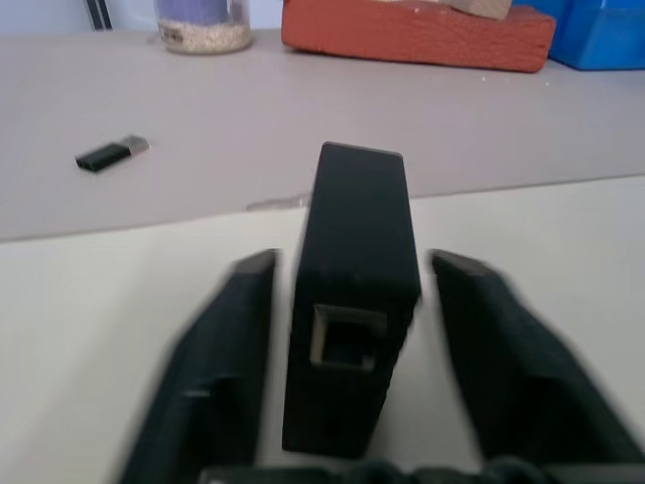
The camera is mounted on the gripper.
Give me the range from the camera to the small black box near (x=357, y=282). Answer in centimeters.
Around 6.5 centimeters
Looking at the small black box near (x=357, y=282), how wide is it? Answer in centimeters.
Around 2.1 centimeters
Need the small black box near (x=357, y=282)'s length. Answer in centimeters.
Around 7.4 centimeters
